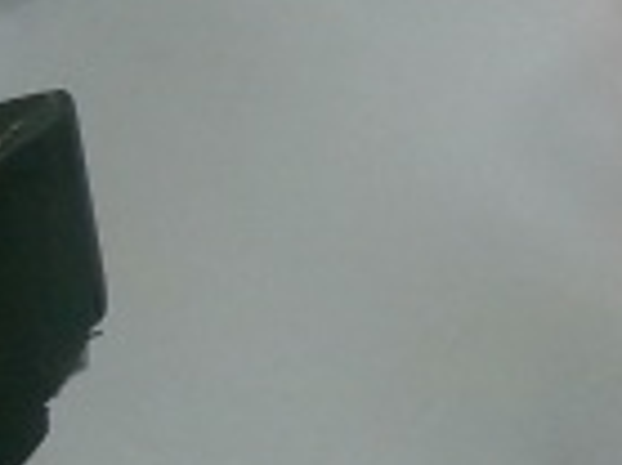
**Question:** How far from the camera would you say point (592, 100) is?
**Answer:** 9.0 inches.

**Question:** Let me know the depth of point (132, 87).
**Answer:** 11.0 inches.

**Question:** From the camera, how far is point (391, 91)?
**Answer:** 9.9 inches.

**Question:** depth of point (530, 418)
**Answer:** 7.4 inches.

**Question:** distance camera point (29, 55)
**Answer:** 11.8 inches.

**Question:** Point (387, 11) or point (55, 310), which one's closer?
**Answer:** Point (55, 310).

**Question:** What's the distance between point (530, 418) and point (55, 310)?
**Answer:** 4.8 inches.

